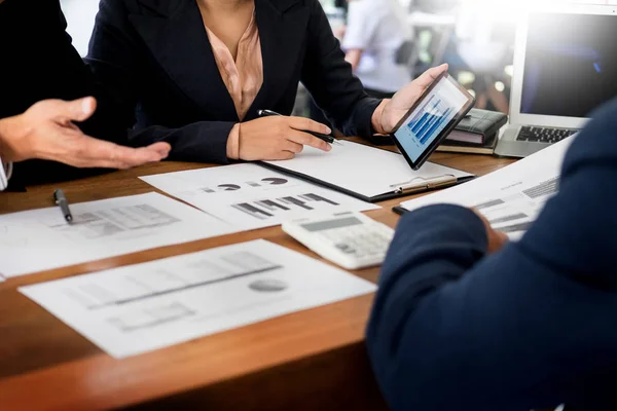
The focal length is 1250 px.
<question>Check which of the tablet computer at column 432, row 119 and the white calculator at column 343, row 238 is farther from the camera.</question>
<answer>The tablet computer, it's more distant.</answer>
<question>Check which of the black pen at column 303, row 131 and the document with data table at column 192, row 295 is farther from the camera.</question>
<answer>The black pen, it's more distant.</answer>
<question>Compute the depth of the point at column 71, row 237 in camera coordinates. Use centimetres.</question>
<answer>Maybe 139.5 cm.</answer>
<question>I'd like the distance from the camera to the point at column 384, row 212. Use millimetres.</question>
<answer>1519 mm or so.</answer>
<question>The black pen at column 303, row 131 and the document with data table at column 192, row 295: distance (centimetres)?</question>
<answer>Somewhere around 57.3 cm.</answer>
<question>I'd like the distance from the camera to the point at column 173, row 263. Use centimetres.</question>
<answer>132.8 cm or so.</answer>
